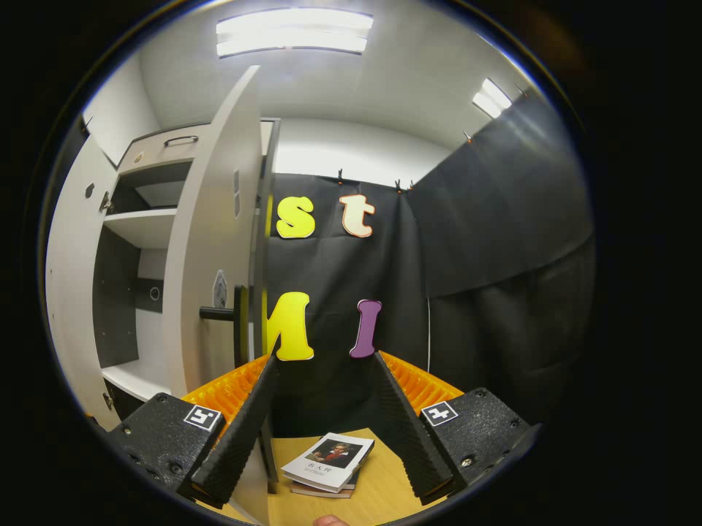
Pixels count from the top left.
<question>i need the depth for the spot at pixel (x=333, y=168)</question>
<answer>Around 1.288 metres.</answer>
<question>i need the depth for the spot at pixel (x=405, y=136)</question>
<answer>Around 1.840 metres.</answer>
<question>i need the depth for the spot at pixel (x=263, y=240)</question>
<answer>Around 0.320 metres.</answer>
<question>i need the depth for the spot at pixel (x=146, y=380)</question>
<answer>Around 0.389 metres.</answer>
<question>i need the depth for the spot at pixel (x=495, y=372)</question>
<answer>Around 0.726 metres.</answer>
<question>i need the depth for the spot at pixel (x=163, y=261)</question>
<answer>Around 0.579 metres.</answer>
